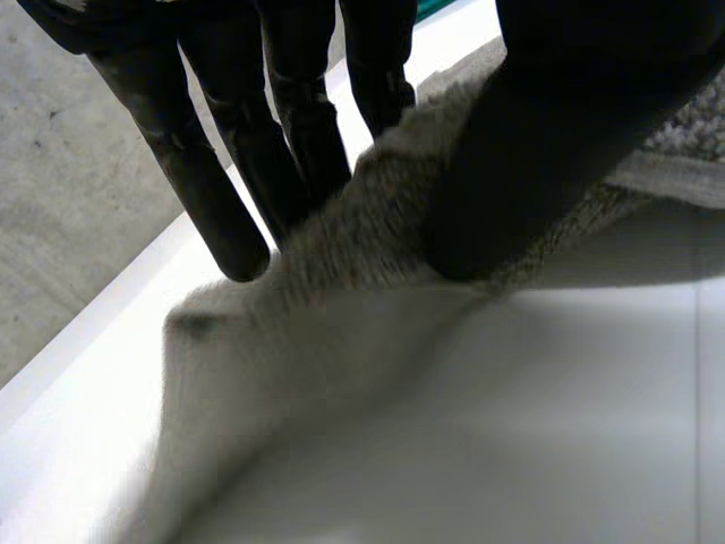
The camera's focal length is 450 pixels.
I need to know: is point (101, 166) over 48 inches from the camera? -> no
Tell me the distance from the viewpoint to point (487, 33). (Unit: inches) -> 12.5 inches or so.
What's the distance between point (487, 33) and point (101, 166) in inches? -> About 17.5 inches.
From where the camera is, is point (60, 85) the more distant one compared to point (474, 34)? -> yes
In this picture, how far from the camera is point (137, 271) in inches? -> About 17.9 inches from the camera.
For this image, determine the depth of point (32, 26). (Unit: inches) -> It's 18.9 inches away.
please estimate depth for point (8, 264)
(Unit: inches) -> Estimated at 17.4 inches.
